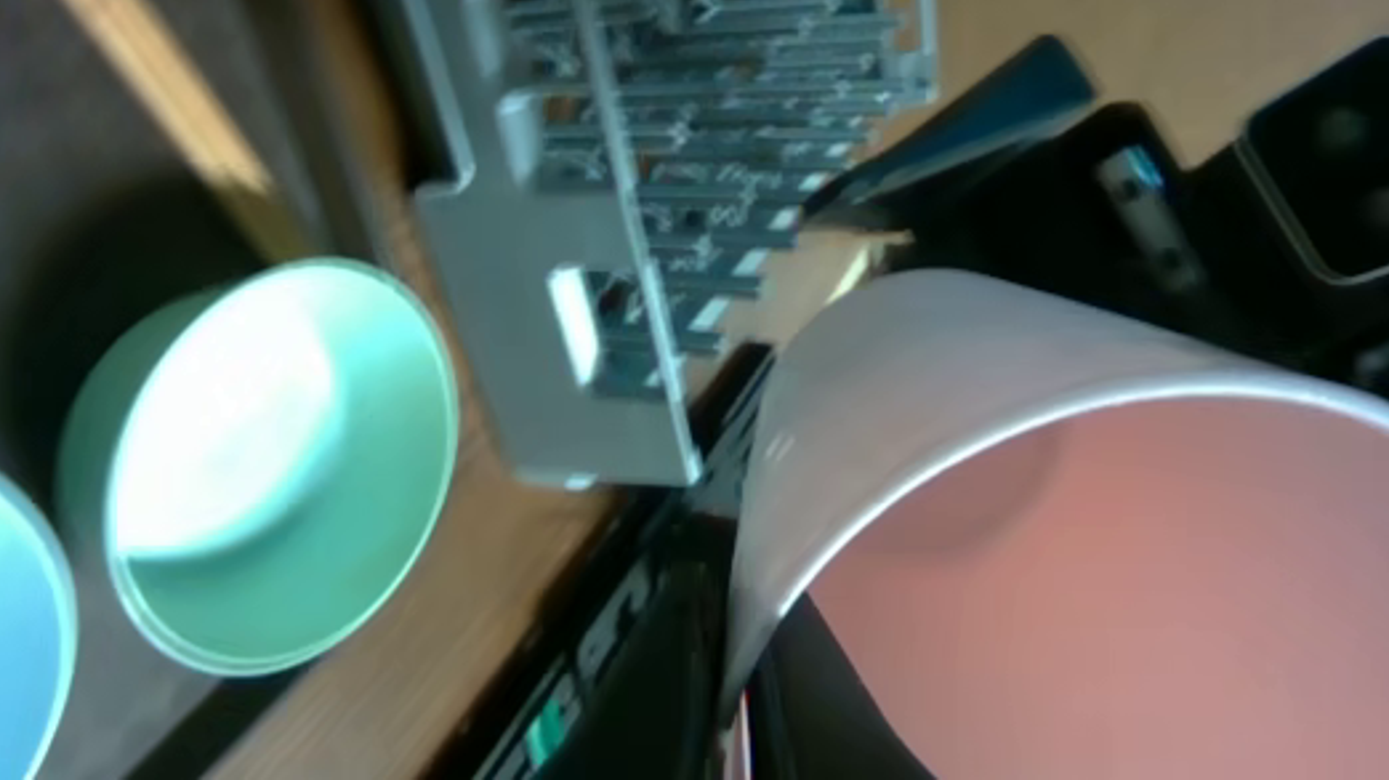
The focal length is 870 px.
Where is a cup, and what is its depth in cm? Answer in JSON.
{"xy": [262, 435], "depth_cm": 28.7}
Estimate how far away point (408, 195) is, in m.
0.347
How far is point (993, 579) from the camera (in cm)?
12.4
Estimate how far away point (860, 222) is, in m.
0.208
